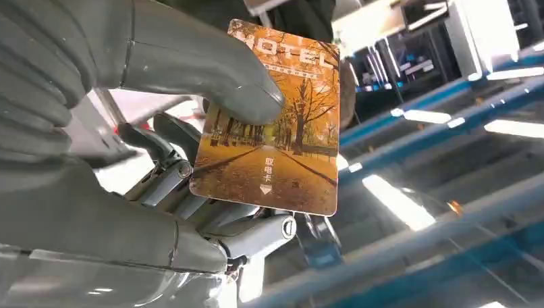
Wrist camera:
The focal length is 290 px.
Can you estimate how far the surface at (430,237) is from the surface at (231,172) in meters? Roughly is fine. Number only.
2.7
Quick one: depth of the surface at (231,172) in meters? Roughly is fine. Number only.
0.1
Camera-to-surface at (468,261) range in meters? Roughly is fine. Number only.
2.1
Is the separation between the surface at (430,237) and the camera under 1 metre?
no
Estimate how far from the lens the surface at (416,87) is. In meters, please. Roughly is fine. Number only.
5.4
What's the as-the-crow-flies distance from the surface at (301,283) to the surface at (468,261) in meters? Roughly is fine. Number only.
1.3
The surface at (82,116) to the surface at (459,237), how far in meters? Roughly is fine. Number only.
2.7
